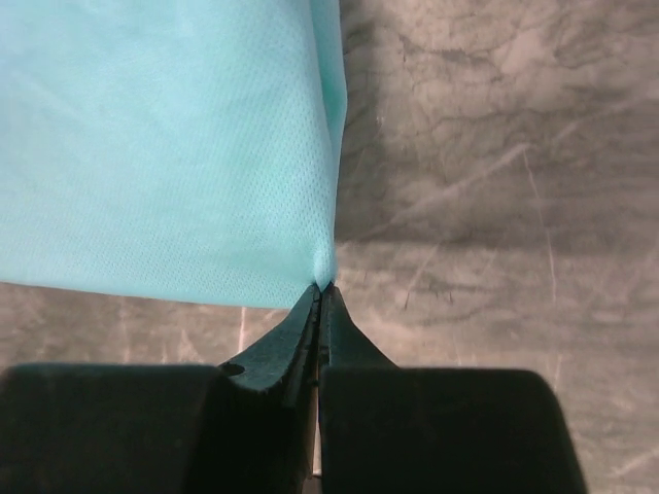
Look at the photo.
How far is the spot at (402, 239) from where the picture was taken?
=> Around 16.5 centimetres.
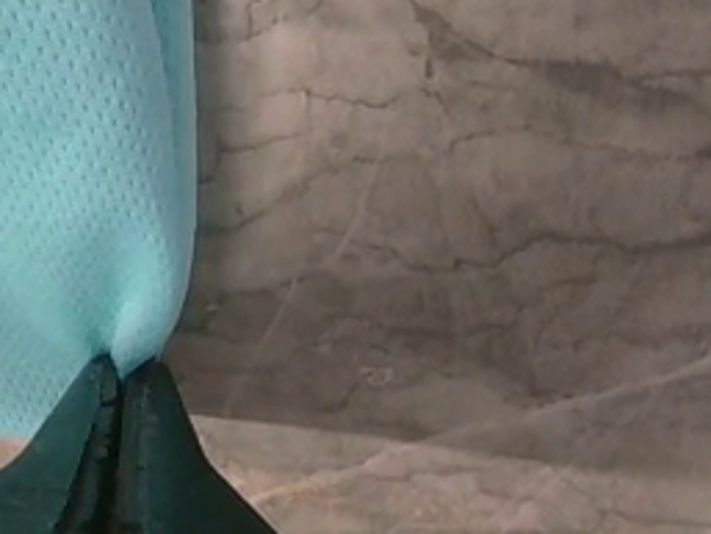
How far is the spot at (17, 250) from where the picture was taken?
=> Around 12.7 centimetres.
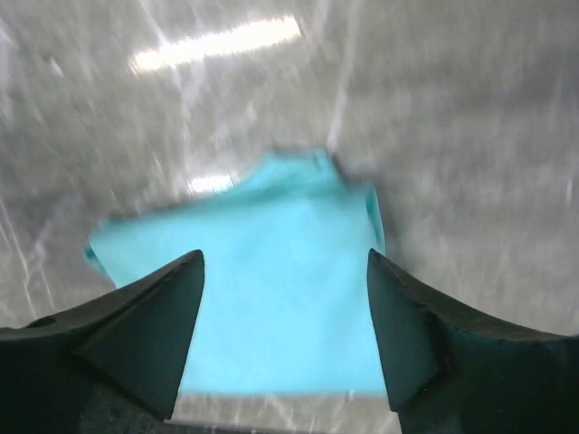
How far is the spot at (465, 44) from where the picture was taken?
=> Around 20.0 centimetres.
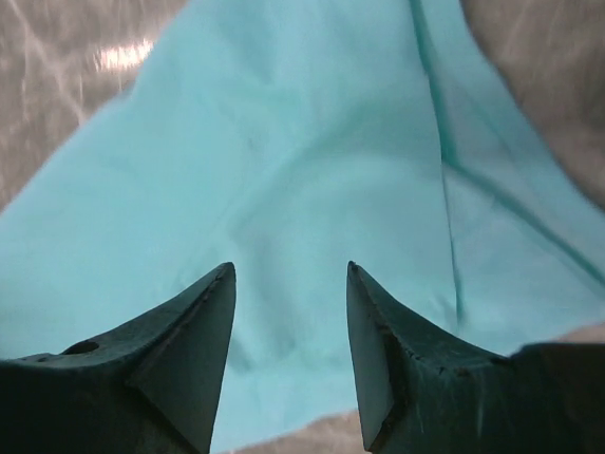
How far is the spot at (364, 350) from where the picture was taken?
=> Around 10.1 centimetres.
